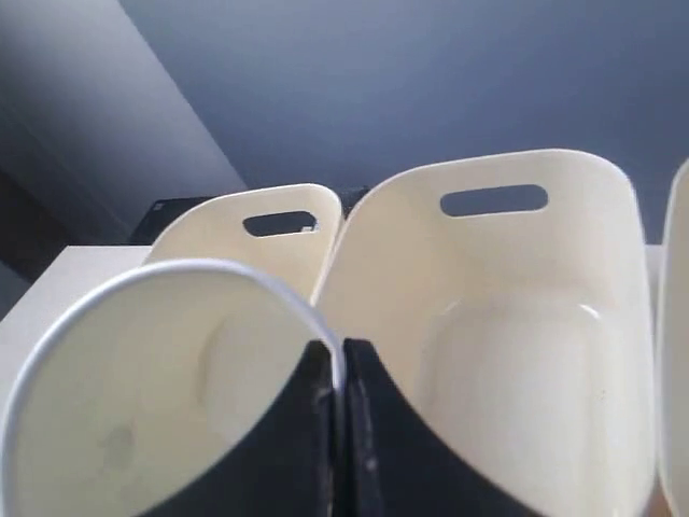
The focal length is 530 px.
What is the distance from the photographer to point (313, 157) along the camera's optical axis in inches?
37.90

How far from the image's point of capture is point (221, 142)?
1.062m

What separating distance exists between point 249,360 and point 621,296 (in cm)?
30.3

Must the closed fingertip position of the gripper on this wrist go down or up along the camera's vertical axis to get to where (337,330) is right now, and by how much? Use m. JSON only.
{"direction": "down", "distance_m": 0.028}

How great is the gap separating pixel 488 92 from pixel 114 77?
767 millimetres

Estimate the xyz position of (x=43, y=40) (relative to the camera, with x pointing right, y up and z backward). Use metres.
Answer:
(-0.613, 0.401, -1.098)

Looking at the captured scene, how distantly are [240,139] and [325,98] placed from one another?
0.815 ft

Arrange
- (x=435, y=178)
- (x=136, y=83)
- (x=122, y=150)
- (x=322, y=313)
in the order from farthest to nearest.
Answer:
(x=122, y=150)
(x=136, y=83)
(x=435, y=178)
(x=322, y=313)

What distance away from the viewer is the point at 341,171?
3.138 ft

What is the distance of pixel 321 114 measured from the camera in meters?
0.877

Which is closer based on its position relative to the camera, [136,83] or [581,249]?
[581,249]

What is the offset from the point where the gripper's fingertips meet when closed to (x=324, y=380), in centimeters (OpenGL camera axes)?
(-0.3, 0.6, 2.4)

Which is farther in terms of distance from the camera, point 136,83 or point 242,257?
point 136,83

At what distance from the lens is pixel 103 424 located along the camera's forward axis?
14.2 centimetres

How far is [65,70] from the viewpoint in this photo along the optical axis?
114.2 cm

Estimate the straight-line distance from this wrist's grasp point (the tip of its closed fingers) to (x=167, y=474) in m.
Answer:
0.068

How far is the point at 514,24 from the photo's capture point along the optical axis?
0.628 m

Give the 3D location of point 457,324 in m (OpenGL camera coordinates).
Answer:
(0.096, -0.075, -0.448)

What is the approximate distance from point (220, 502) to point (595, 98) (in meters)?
0.698

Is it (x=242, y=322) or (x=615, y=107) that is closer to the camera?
(x=242, y=322)

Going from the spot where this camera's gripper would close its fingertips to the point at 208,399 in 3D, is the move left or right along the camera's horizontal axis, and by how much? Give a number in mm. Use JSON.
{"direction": "left", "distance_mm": 40}

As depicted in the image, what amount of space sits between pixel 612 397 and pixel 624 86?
41.6cm

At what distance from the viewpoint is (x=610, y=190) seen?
31.8 centimetres

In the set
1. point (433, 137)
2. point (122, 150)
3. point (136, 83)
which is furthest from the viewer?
point (122, 150)

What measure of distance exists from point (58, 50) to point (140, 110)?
0.198 meters

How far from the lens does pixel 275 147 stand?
3.259ft

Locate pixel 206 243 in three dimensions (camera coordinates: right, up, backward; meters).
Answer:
(-0.123, -0.007, -0.479)
